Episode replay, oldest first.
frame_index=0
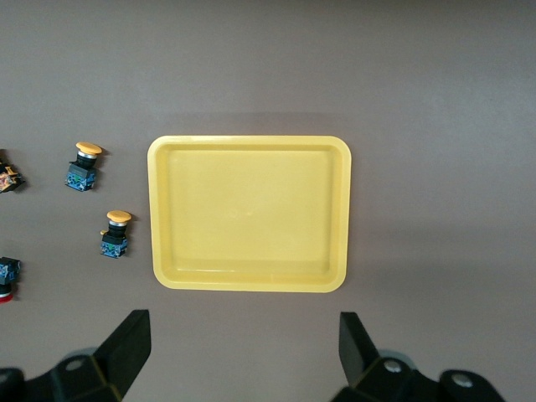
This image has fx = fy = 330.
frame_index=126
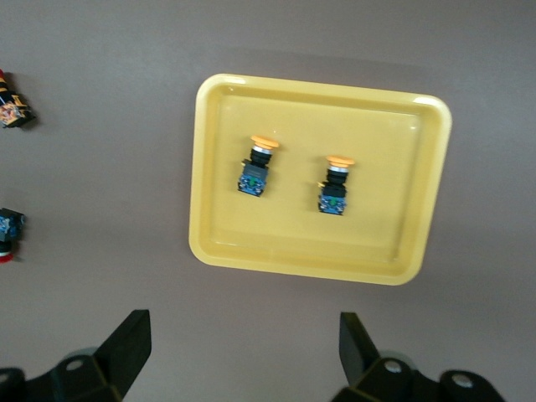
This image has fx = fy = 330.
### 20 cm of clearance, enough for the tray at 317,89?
No.

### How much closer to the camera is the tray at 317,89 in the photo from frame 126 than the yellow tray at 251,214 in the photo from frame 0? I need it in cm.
15.1 cm.

